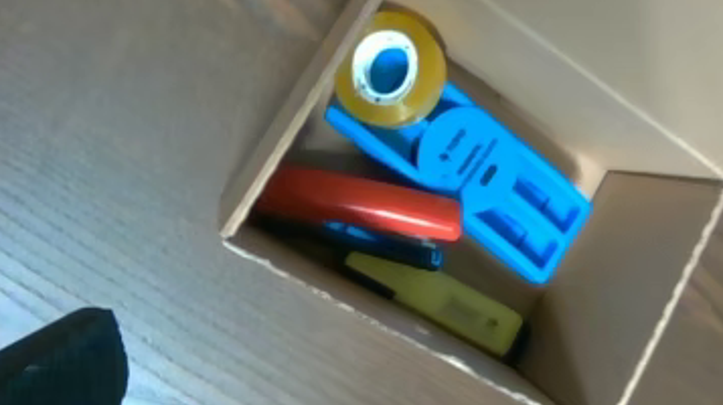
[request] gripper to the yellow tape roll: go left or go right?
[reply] Left, as far as I can tell.
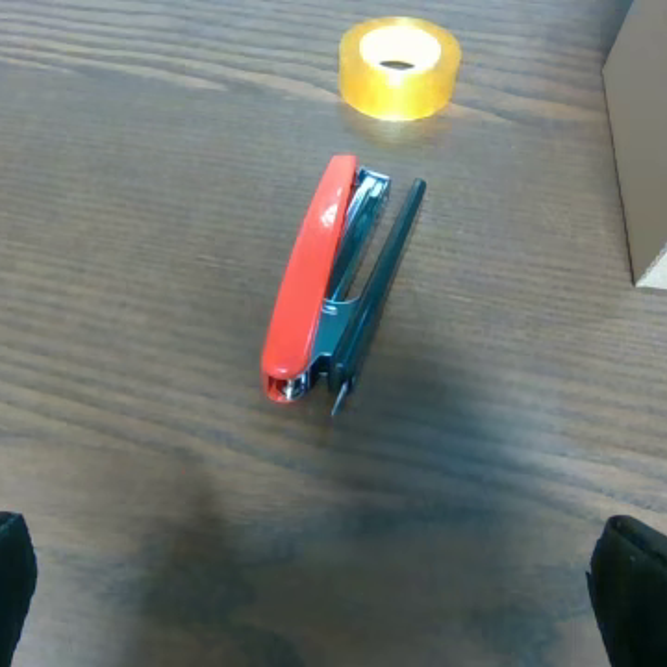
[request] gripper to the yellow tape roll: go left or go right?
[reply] Right, as far as I can tell.
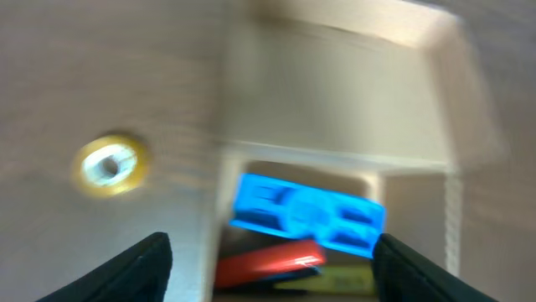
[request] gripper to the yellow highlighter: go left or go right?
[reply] Right, as far as I can tell.
